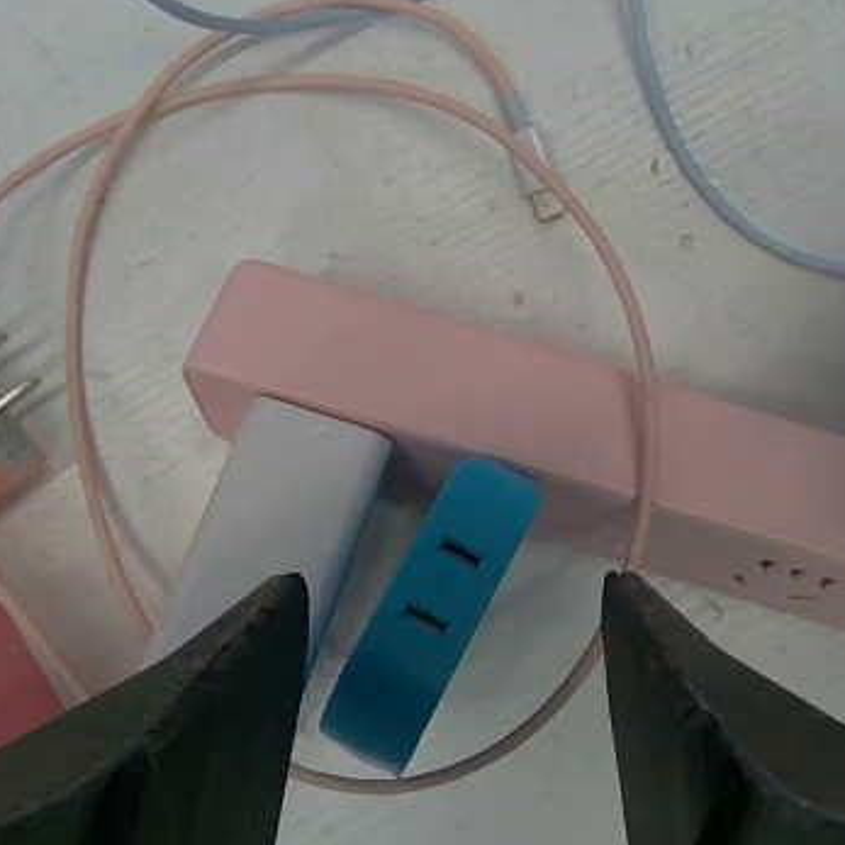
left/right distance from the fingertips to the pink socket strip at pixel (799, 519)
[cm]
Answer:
Right: 6.3 cm.
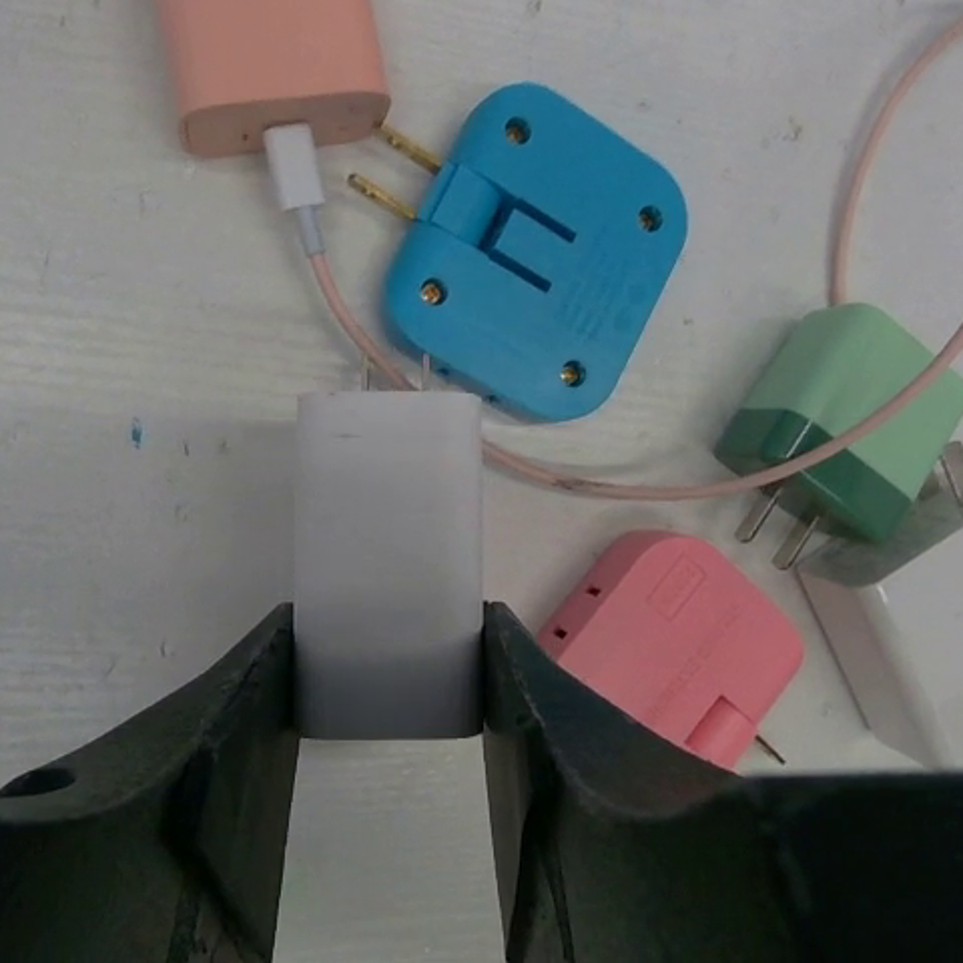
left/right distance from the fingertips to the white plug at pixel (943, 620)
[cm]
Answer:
Right: 12.8 cm.
